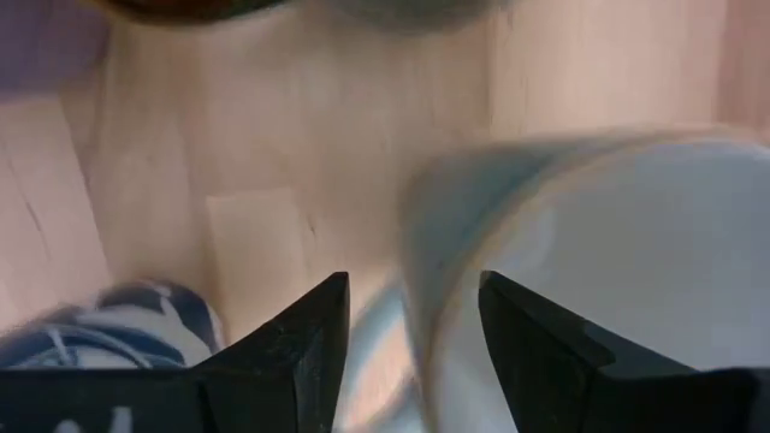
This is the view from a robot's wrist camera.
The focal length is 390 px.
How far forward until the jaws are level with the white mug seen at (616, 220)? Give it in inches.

3 in

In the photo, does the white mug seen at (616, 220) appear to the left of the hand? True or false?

false

